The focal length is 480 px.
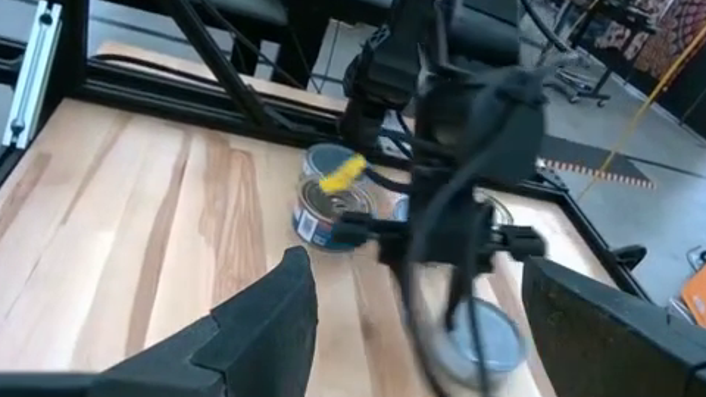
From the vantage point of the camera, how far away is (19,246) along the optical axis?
39.5 centimetres

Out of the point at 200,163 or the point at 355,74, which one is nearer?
the point at 200,163

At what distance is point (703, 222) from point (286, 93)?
147.02 inches

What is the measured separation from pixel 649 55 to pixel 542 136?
21.296ft

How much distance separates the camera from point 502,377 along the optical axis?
420 millimetres

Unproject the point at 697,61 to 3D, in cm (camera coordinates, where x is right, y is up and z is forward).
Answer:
(411.3, 164.0, 535.3)

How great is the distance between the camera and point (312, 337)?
0.100 meters

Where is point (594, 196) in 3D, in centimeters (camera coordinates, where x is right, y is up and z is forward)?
(160.6, 1.4, 305.5)

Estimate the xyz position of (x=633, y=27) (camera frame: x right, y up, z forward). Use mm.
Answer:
(2744, 1678, 4442)

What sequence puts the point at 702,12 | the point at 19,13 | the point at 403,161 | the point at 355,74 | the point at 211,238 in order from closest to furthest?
1. the point at 211,238
2. the point at 355,74
3. the point at 403,161
4. the point at 19,13
5. the point at 702,12

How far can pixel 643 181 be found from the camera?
3551 mm

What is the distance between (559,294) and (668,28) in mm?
6771

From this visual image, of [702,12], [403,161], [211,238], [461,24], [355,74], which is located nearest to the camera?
[461,24]

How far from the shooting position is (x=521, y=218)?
0.705 meters

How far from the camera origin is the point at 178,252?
44.3 centimetres

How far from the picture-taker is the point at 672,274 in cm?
255.9

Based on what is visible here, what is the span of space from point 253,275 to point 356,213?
4.47 inches

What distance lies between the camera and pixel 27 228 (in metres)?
0.410

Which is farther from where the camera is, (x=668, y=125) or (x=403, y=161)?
(x=668, y=125)

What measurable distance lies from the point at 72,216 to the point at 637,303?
1.517 feet

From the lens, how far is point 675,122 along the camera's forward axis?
546.5cm

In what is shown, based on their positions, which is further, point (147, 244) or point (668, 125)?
point (668, 125)

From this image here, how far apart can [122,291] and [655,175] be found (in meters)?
4.316
